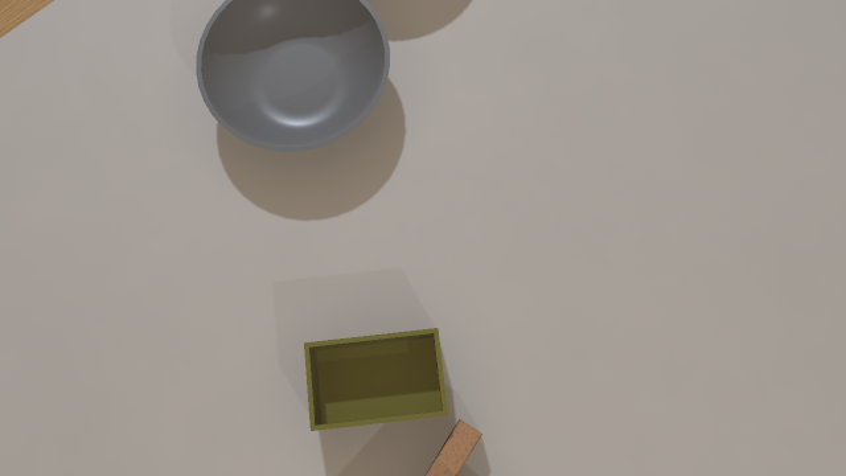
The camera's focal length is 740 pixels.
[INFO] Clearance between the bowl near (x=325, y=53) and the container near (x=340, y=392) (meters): 0.106 m
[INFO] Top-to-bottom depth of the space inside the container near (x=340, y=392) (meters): 0.025 m
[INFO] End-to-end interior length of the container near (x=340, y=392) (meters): 0.067 m
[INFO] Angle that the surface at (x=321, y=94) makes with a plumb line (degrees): 90°
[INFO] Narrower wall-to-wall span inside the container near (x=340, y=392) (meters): 0.041 m
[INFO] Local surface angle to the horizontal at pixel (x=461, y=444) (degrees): 0°
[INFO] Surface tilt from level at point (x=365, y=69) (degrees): 41°
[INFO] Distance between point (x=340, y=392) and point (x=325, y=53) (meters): 0.205 m
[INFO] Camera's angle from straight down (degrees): 13°
